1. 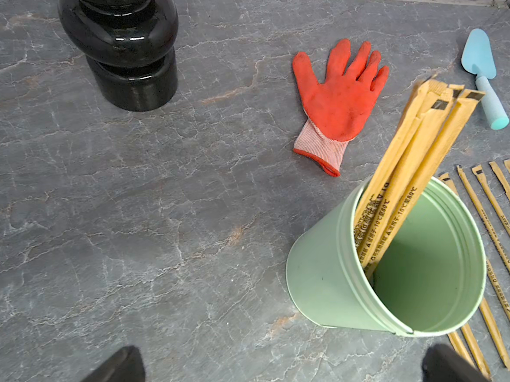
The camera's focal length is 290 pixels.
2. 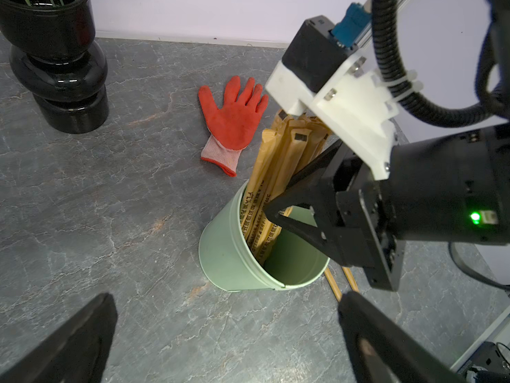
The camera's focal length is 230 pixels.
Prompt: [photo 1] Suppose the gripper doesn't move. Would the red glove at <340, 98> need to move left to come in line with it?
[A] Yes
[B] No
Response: [A]

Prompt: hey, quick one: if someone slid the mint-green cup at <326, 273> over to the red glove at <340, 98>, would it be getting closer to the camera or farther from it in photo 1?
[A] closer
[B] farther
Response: [B]

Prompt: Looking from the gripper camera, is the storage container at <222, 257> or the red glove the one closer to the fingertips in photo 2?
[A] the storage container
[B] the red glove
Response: [A]

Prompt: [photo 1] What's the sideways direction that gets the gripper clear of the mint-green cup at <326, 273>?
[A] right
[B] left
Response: [B]

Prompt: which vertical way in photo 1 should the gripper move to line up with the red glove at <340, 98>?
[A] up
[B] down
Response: [A]

